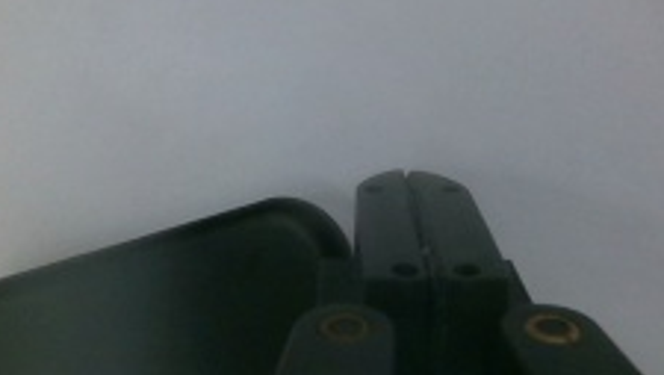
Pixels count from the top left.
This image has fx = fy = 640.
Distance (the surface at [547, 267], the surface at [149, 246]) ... 6.9 cm
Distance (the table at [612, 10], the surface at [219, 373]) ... 9.1 cm
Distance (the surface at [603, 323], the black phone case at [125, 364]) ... 7.7 cm
